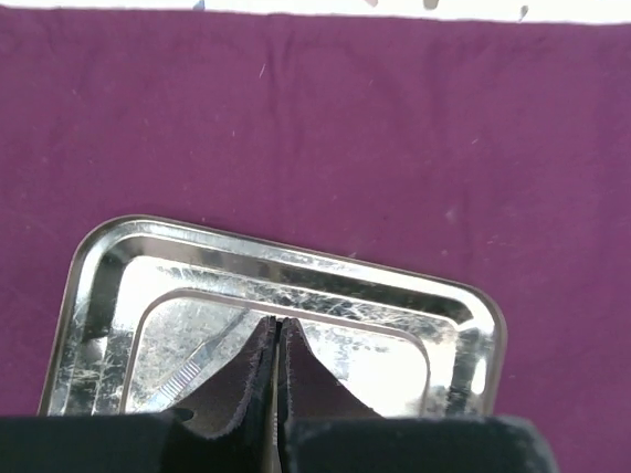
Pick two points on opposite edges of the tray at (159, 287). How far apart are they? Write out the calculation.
Physical span ≈ 25.4 cm
Edge pixels: (61, 315), (501, 317)
Apparent span = √((501 − 61)² + (317 − 315)²) = 440 px
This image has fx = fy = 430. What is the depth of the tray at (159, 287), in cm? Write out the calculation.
Distance = focal length × physical span / apparent span = 430 × 25.4 / 440 = 24.8 cm
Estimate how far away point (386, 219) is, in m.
0.26
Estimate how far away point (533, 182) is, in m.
0.27
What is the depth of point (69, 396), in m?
0.23
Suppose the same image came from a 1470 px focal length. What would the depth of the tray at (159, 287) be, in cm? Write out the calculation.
Distance = focal length × physical span / apparent span = 1470 × 25.4 / 440 = 84.9 cm
